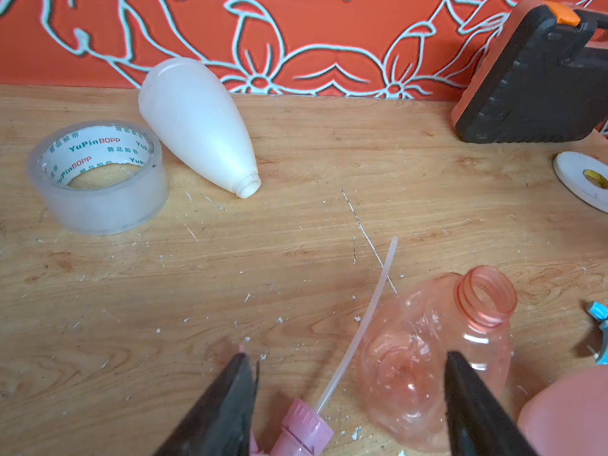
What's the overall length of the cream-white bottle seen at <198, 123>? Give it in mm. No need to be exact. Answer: 149 mm
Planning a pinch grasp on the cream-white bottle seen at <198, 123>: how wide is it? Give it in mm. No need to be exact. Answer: 68 mm
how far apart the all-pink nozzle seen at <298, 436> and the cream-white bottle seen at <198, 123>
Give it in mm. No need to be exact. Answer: 232 mm
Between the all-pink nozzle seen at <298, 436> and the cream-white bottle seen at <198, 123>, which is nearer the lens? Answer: the all-pink nozzle
